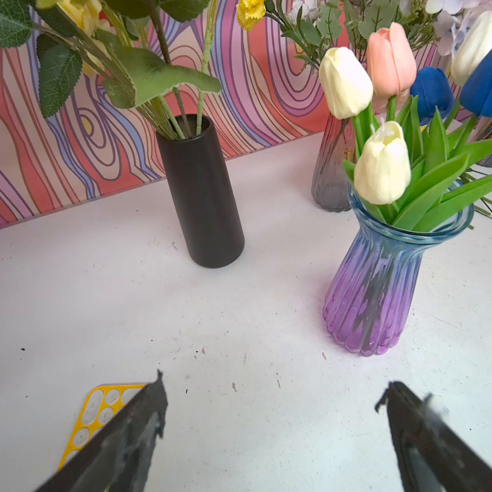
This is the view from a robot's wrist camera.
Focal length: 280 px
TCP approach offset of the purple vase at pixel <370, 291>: 17 cm
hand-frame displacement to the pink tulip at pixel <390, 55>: Right by 8 cm, up by 11 cm, forward by 17 cm
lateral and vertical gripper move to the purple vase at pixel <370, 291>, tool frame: Right by 10 cm, down by 8 cm
